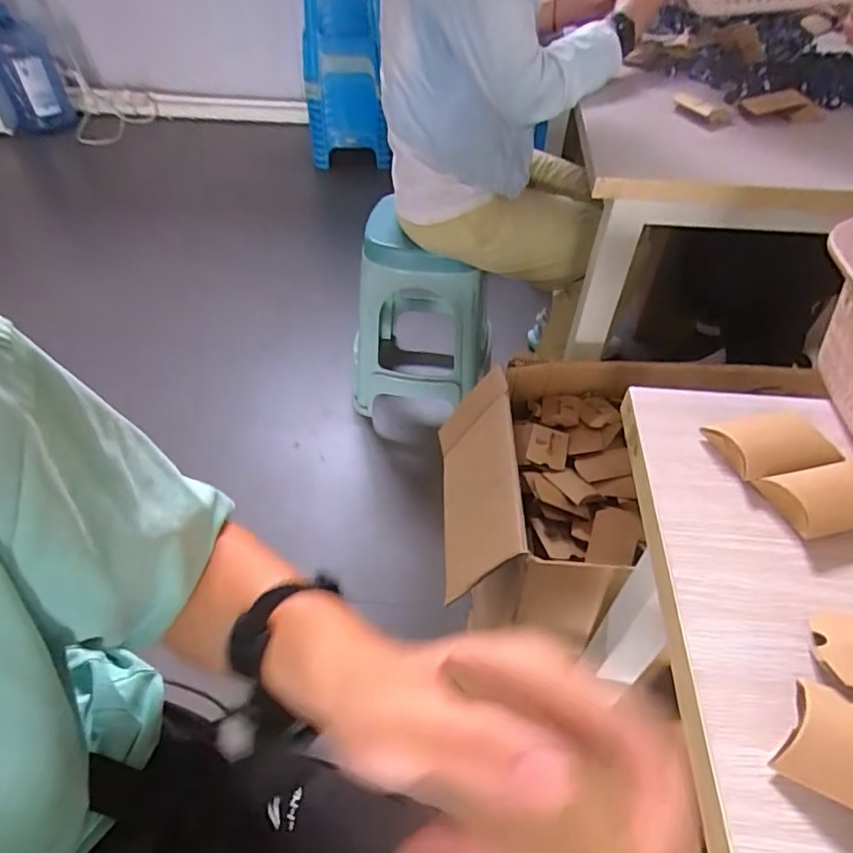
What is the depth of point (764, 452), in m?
0.399
